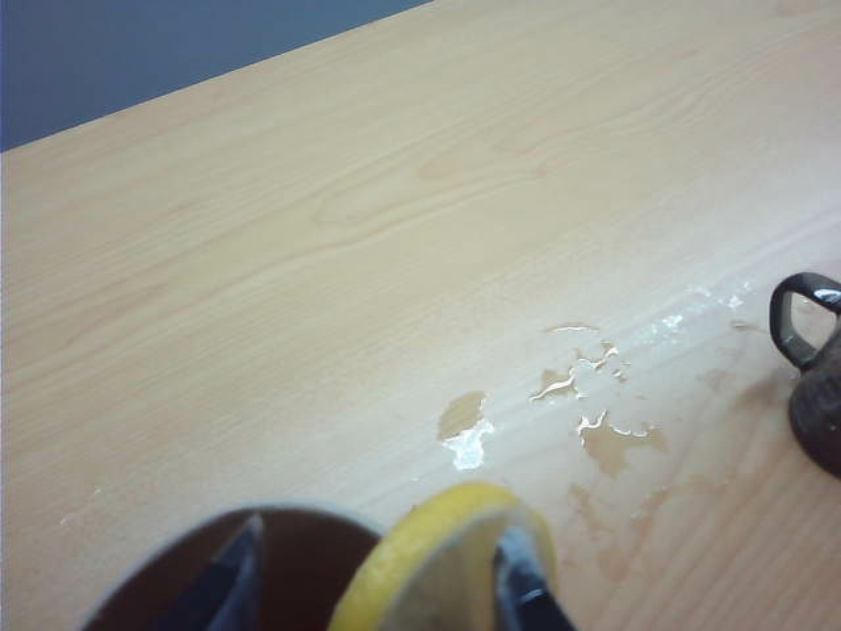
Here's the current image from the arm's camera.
Horizontally, the lemon slice seen at (x=442, y=560) is offset from the gripper to the right.
